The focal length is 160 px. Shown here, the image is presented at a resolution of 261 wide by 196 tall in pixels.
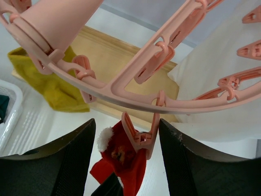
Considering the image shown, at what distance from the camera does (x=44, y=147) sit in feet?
0.276

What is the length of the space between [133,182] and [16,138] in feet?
1.429

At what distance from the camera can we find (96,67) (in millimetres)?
531

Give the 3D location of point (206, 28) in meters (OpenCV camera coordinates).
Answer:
(0.270, -0.248, 0.557)

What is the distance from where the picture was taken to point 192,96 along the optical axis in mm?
460

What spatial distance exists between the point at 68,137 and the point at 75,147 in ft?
0.034

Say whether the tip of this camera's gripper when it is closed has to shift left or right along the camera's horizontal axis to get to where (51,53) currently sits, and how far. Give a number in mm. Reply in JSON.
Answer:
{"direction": "left", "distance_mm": 44}

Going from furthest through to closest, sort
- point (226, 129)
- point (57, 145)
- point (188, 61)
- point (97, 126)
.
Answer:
point (97, 126), point (188, 61), point (226, 129), point (57, 145)

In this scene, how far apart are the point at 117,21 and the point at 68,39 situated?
55.4 cm

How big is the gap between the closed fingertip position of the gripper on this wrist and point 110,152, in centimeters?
3.9

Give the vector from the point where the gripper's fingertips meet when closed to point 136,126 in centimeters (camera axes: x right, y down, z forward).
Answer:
(2.4, 6.4, 35.6)

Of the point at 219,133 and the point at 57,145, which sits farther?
the point at 219,133

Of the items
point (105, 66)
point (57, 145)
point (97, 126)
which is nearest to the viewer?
point (57, 145)

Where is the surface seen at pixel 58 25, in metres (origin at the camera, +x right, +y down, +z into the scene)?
(-0.043, -0.044, 0.095)

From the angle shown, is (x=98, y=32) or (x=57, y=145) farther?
(x=98, y=32)

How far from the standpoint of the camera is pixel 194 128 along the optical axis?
37.7cm

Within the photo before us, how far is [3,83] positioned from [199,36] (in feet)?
2.094

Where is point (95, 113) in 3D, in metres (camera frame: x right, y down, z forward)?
(-0.109, 0.043, 0.499)

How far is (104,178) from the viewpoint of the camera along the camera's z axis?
27.1cm

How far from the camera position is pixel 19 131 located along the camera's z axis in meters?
0.452

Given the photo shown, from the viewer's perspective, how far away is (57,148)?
0.081 metres

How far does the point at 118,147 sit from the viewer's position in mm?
161

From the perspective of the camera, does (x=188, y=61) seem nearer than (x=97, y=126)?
Yes

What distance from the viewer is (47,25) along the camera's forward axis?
9.1 centimetres

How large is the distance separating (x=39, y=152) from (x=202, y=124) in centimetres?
36.0

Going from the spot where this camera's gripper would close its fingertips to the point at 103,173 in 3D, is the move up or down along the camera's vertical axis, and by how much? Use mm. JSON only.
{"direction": "down", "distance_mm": 110}
